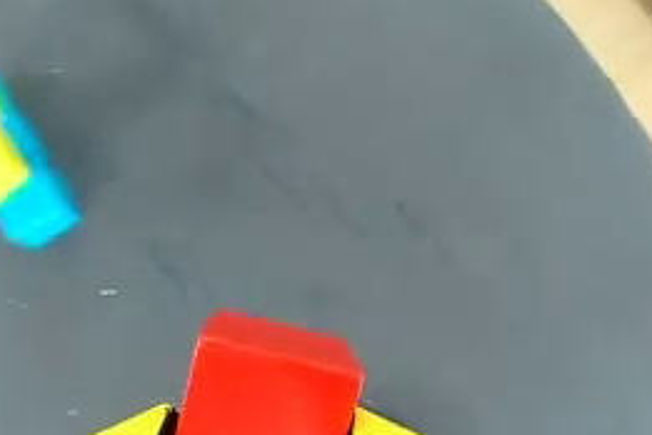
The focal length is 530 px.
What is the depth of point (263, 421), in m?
0.091
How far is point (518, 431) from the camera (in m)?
0.258
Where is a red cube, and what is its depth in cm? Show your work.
Pixel: (263, 411)
Opposite edges: (186, 390), (349, 431)
Size in the image = sqrt((349 - 186)**2 + (431 - 390)**2) = 168 px
True size ~ 3.1 cm
Distance = focal length * true size / size in the image = 530 * 3.1 / 168 = 9.8 cm
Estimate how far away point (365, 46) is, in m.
0.294
